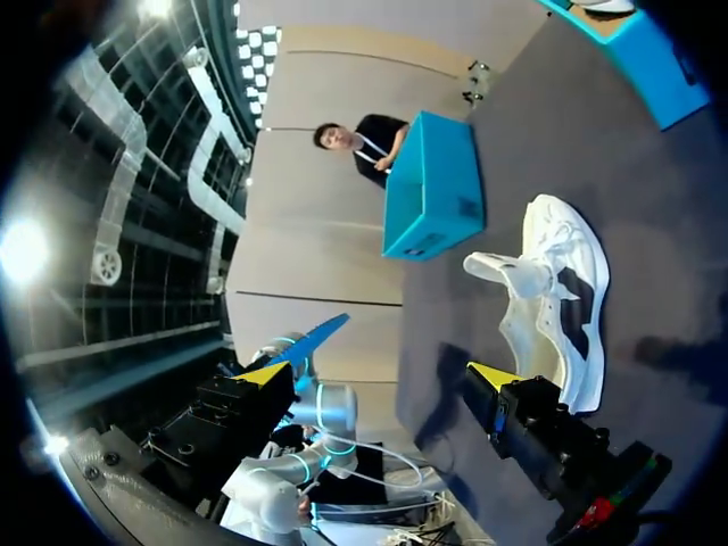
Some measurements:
From where the picture was taken, the dark bench at (x=518, y=126) is about 32.8cm away.
Of the teal shoebox at (x=432, y=188) and the white shoe at (x=552, y=296), the more distant from the viewpoint is the teal shoebox.
From where the picture was taken, the surface at (x=288, y=286) is about 166.2cm away.
Measured from the camera, the surface at (x=319, y=188) is 181.0cm away.
The surface at (x=510, y=123) is at a depth of 34.9cm.
Looking through the camera, the surface at (x=179, y=296) is about 433.2cm away.
A string stretched from the teal shoebox at (x=432, y=188) to the white shoe at (x=552, y=296) would measure 32.6cm.
The photo places the surface at (x=257, y=98) at a depth of 396.1cm.
